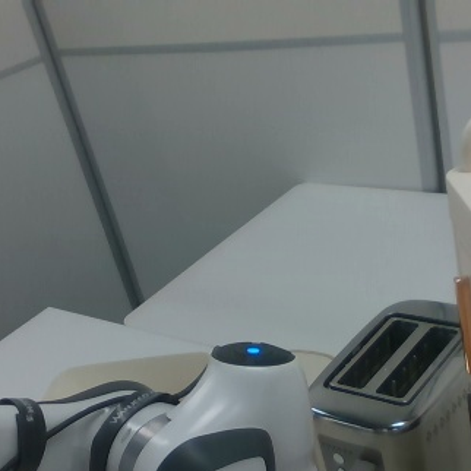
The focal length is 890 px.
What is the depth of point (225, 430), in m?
0.688
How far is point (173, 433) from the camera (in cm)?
67.6
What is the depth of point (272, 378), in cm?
70.6
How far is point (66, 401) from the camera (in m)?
0.745
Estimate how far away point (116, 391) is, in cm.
76.0
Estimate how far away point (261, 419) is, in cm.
70.7
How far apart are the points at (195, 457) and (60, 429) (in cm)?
12.8
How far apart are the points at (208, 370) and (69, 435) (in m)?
0.127
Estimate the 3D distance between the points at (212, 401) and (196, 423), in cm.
2.3
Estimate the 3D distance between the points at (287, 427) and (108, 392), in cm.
15.9
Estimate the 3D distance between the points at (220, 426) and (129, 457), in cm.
7.4
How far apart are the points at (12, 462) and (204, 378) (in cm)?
16.3
